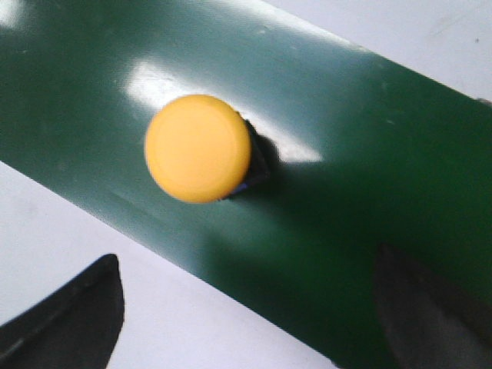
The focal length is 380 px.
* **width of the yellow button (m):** 0.034
